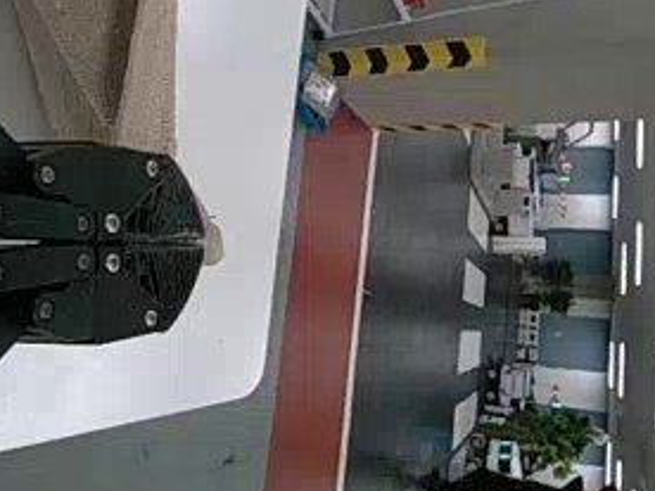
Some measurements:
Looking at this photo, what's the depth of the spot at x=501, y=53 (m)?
2.098 m
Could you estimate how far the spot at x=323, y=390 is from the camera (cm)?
276.2 cm
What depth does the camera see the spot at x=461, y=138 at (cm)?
601.6 cm
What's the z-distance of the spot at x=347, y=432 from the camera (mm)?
3114 mm
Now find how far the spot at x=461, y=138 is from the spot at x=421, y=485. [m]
3.812 m
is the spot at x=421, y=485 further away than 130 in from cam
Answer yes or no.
yes
